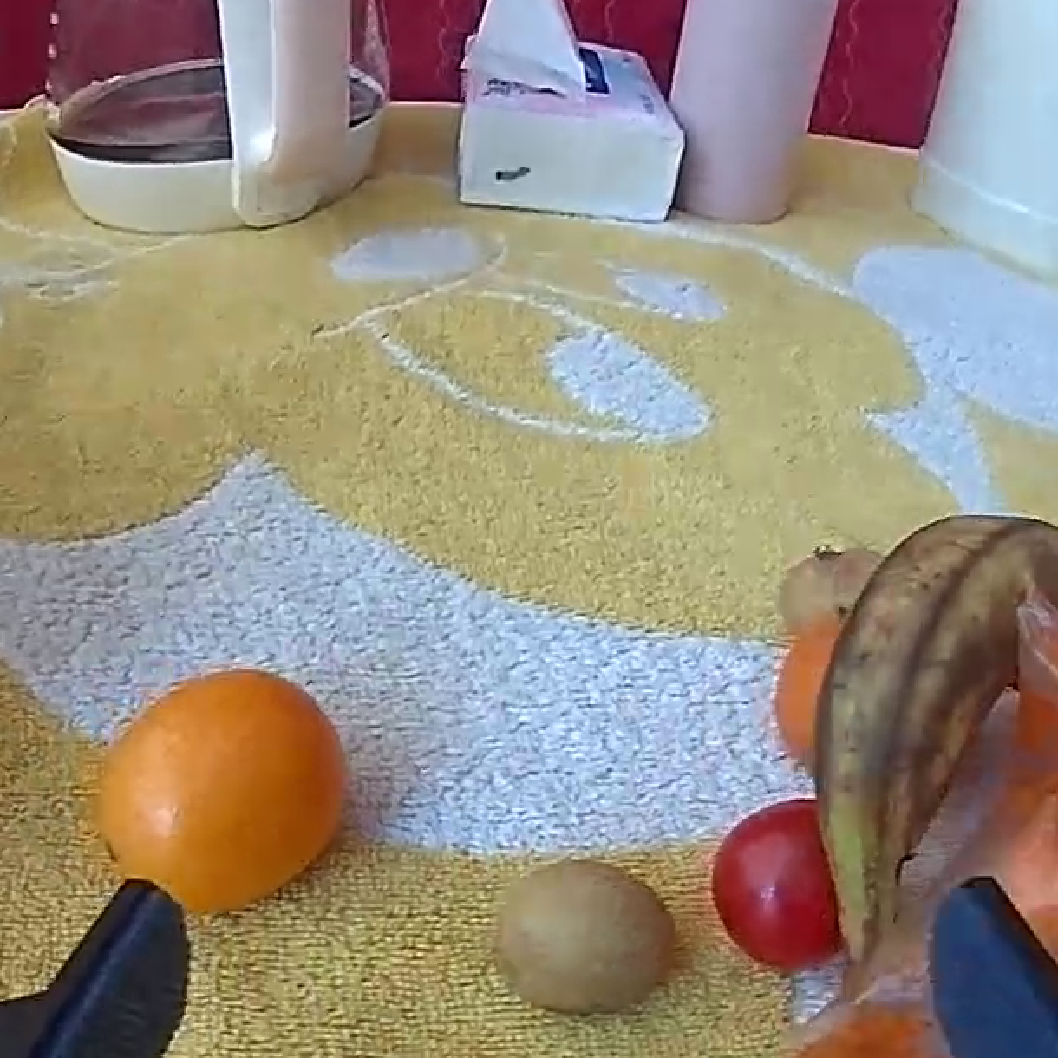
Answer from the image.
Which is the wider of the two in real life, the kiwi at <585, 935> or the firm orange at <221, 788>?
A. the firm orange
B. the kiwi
A.

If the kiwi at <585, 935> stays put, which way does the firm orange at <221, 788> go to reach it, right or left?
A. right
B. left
A.

